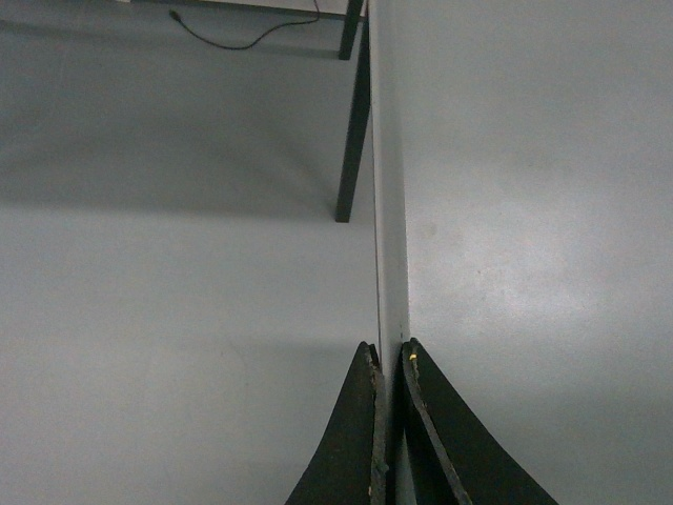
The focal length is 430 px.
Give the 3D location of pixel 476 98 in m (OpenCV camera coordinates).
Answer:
(0.038, -0.047, 0.122)

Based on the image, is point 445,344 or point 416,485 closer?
point 416,485

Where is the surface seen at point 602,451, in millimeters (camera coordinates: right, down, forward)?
(64, 48, 105)

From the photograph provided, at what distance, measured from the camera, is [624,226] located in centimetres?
12.5

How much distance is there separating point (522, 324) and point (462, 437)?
47 millimetres

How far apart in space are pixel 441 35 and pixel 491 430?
12.2cm

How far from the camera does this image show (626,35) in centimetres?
15.0

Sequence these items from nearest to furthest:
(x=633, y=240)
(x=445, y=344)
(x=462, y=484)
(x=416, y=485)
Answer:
(x=462, y=484), (x=416, y=485), (x=445, y=344), (x=633, y=240)

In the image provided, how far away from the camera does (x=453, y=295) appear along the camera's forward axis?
106mm

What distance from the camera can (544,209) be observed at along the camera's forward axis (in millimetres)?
115

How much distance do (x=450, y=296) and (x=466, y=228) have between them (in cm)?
2.0

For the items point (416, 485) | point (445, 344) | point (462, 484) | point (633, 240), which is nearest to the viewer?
point (462, 484)

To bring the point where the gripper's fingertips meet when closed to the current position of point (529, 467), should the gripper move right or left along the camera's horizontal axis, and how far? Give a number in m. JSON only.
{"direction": "right", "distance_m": 0.036}

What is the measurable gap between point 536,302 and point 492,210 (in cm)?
2.7

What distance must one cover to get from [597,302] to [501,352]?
0.035 metres

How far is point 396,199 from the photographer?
0.354 feet

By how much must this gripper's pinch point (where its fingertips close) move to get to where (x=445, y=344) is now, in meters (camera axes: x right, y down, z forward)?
(0.016, -0.002, 0.005)

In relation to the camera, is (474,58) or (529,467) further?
(474,58)

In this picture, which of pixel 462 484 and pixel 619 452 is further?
pixel 619 452

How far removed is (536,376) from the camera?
0.109 metres

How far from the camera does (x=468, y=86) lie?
0.403 feet

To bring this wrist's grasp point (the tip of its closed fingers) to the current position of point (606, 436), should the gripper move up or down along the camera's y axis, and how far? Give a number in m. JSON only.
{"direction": "down", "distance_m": 0.023}

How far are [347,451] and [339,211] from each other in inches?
38.36

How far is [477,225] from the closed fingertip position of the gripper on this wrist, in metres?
0.044

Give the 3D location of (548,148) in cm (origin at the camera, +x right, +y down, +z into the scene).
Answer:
(5.9, -3.2, 12.3)

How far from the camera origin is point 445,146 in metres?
0.127

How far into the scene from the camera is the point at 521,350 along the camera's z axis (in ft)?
0.354
